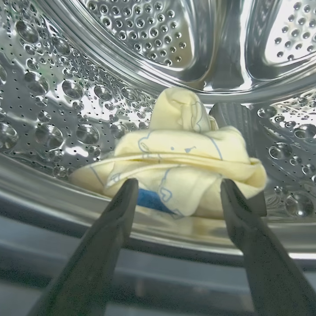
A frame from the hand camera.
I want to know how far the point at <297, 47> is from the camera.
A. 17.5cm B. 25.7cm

B. 25.7cm

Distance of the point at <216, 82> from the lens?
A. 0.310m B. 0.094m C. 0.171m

A. 0.310m

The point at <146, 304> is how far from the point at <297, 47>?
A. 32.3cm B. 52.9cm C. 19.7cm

A. 32.3cm

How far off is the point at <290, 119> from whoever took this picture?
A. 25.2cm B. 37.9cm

A. 25.2cm

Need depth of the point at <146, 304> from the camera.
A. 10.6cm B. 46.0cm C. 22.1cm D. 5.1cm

A. 10.6cm

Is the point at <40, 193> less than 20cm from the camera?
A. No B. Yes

B. Yes

